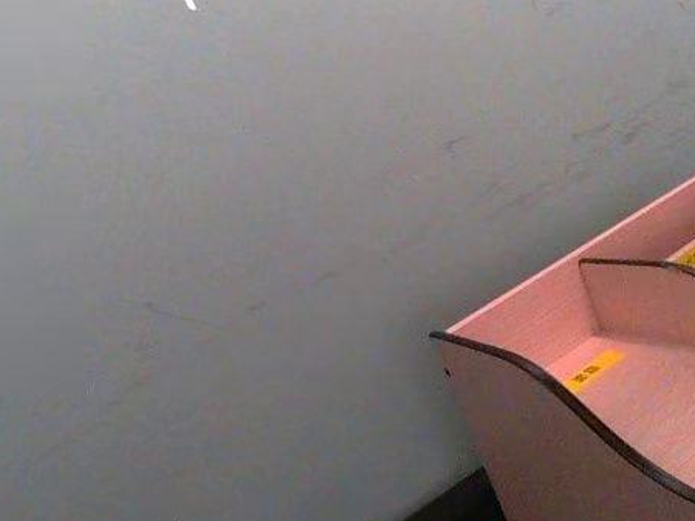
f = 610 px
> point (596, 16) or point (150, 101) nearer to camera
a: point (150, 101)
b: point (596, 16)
a
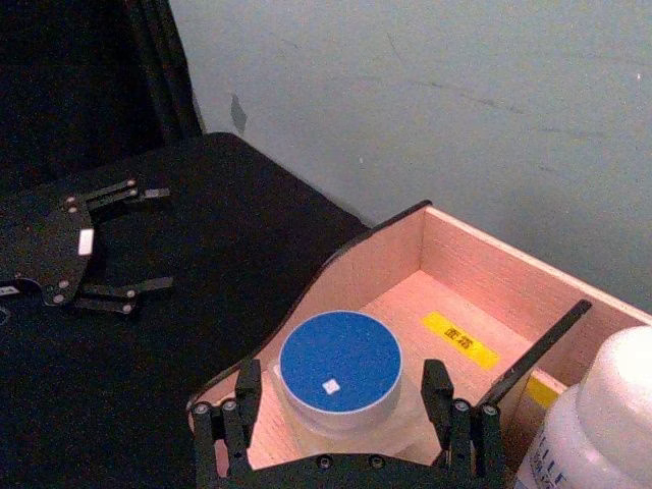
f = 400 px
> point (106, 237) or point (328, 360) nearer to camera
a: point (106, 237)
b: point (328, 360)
b
